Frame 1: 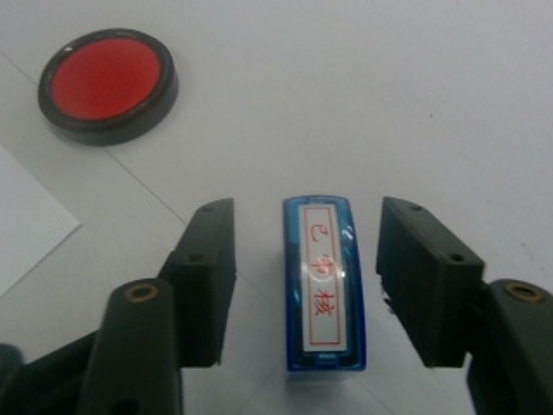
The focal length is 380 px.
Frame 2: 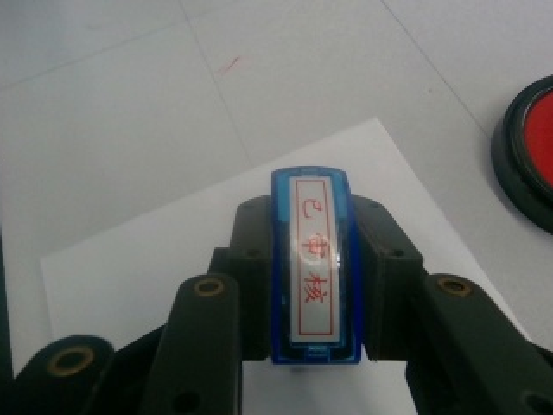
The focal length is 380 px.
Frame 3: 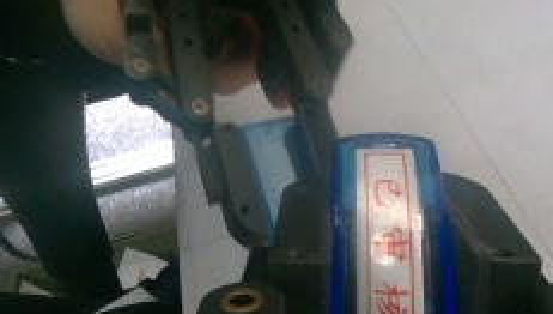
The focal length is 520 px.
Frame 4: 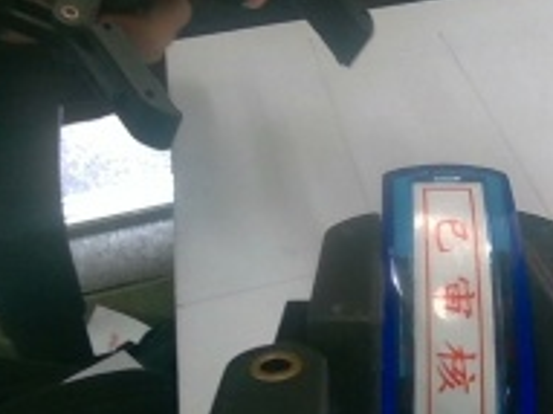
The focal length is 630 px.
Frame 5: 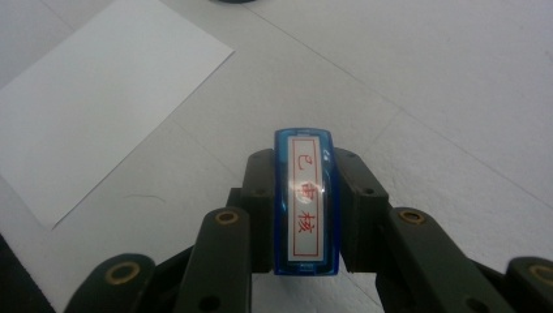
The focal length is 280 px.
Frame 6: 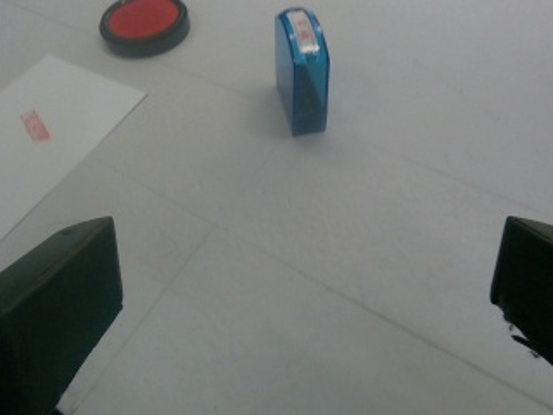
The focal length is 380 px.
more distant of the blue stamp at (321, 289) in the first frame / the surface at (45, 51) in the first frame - the surface at (45, 51) in the first frame
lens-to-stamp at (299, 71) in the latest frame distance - 194 mm
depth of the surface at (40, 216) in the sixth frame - 214 mm
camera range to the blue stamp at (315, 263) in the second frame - 73 mm
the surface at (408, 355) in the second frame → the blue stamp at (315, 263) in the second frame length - 27 mm
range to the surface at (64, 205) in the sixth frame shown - 217 mm
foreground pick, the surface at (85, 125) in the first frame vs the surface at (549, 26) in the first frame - the surface at (85, 125) in the first frame
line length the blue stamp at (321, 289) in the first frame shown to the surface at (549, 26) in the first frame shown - 215 mm
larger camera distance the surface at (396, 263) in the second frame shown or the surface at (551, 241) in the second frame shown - the surface at (551, 241) in the second frame shown
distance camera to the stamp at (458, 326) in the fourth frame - 76 mm
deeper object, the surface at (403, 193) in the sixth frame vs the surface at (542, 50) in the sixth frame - the surface at (542, 50) in the sixth frame
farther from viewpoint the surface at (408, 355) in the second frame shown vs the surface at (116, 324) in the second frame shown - the surface at (116, 324) in the second frame shown
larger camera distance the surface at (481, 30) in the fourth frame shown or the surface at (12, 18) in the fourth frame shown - the surface at (481, 30) in the fourth frame shown
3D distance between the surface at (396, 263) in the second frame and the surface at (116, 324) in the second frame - 108 mm
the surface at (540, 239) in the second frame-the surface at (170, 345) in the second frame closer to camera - the surface at (170, 345) in the second frame
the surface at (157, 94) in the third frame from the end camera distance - 214 mm
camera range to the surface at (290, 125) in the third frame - 184 mm
